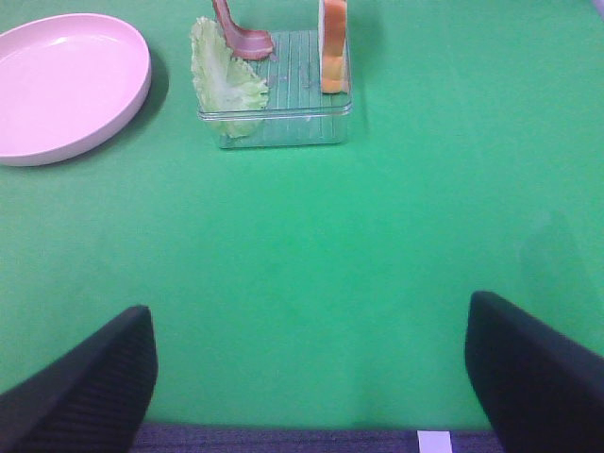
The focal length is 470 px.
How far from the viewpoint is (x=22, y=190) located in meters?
0.429

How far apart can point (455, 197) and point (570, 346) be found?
313 millimetres

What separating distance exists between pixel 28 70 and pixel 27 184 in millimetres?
147

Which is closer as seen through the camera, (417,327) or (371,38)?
(417,327)

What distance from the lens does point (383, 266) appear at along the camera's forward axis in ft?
1.184

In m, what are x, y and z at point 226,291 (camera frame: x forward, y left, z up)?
(0.359, 0.057, -0.062)

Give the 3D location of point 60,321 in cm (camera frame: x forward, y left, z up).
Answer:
(35.6, 18.0, -8.3)

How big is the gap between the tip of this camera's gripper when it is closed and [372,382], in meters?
0.217

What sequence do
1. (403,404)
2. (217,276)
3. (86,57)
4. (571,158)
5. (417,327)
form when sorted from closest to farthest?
(403,404) < (417,327) < (217,276) < (571,158) < (86,57)

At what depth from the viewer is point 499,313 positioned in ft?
0.339

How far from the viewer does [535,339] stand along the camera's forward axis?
0.092 m

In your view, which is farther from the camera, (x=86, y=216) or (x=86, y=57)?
(x=86, y=57)

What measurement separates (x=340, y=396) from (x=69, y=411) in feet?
0.843

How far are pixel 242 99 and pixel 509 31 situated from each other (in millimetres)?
292

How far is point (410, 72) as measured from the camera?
479 mm

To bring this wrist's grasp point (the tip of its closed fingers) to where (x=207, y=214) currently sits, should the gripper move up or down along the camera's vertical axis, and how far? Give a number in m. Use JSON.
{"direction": "up", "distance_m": 0.027}

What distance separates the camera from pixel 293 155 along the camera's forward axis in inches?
16.90

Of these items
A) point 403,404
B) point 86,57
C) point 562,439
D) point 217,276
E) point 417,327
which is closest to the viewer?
point 562,439

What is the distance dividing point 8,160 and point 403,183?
346mm

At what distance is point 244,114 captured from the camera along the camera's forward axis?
0.404m

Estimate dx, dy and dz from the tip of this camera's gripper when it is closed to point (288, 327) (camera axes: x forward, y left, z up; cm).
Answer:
(22.0, 1.0, -5.4)

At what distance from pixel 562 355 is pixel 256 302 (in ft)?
0.926

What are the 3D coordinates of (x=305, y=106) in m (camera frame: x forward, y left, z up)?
(0.461, -0.003, 0.101)

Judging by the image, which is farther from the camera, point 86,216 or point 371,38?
point 371,38

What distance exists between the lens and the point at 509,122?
1.418ft

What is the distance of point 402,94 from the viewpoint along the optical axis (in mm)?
462

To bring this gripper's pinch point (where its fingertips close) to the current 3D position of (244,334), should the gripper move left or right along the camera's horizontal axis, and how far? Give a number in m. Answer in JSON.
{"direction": "left", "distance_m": 0.041}
